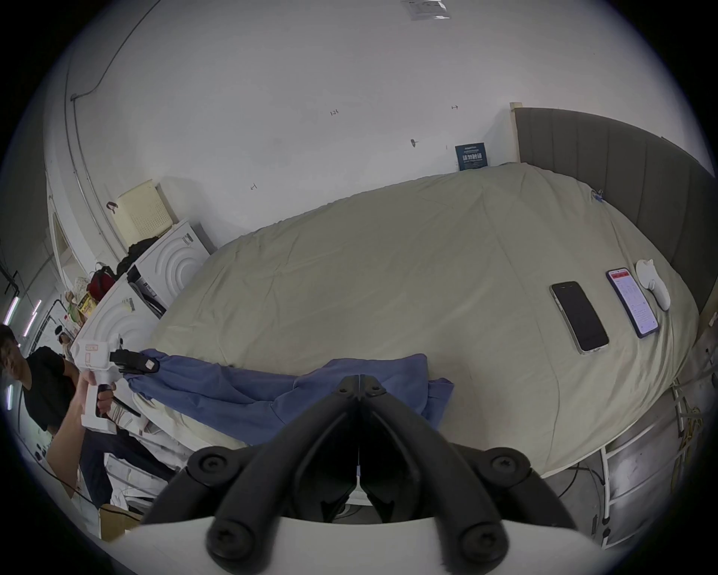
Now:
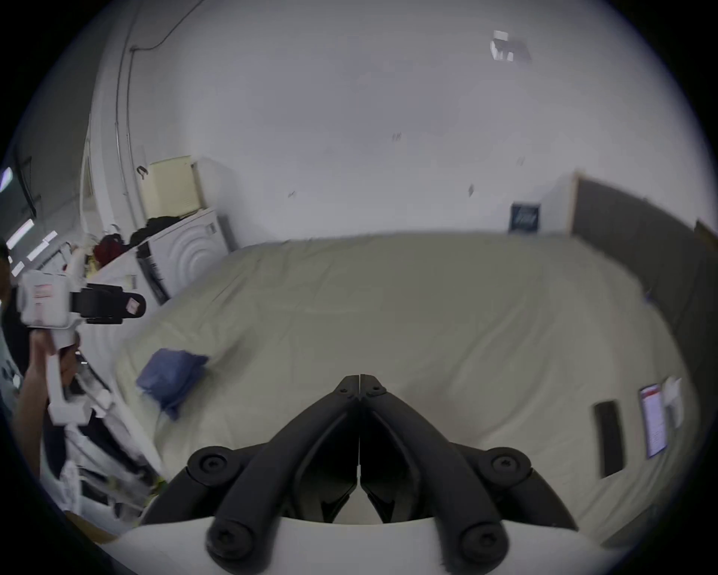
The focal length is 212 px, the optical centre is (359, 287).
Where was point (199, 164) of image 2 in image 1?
[162, 185]
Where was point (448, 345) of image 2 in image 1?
[397, 264]
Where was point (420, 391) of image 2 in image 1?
[376, 301]
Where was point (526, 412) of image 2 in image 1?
[474, 300]
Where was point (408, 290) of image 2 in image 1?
[363, 235]
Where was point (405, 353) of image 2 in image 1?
[362, 278]
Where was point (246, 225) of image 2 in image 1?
[219, 226]
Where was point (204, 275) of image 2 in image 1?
[192, 280]
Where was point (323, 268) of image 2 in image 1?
[292, 239]
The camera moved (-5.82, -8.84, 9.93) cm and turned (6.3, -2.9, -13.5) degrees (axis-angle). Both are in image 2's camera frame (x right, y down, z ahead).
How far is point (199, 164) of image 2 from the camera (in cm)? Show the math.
In image 1: (162, 185)
Lens distortion: too large to triangulate
Depth by eye ~ 117.6 cm
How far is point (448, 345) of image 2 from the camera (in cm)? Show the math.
In image 1: (397, 264)
Lens distortion: too large to triangulate
Depth by eye ~ 38.3 cm
